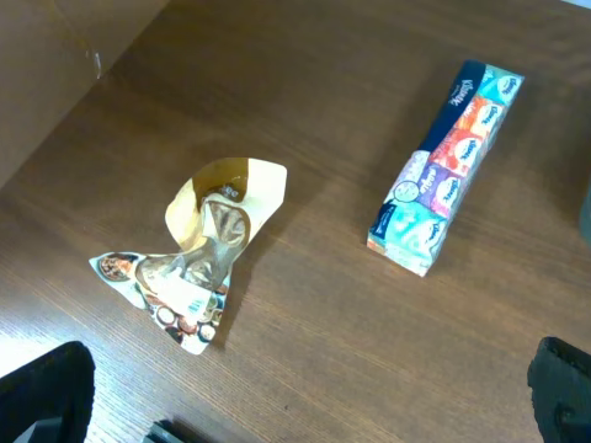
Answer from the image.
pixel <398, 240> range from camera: 15.4 inches.
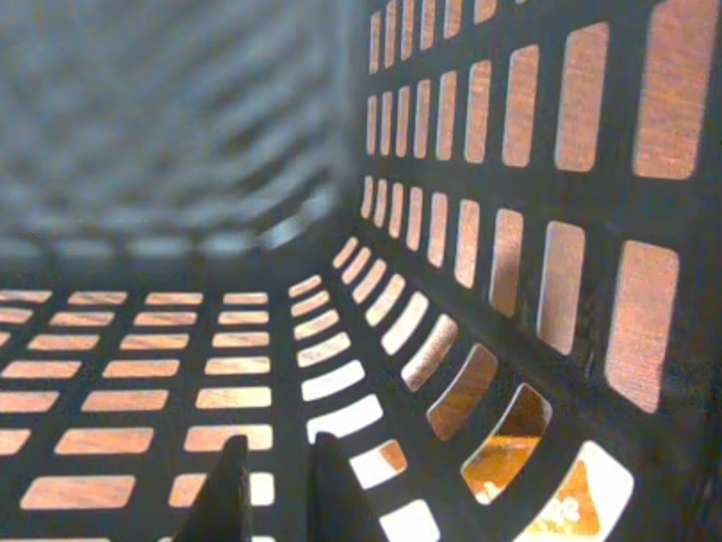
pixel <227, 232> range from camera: 11.2 inches.
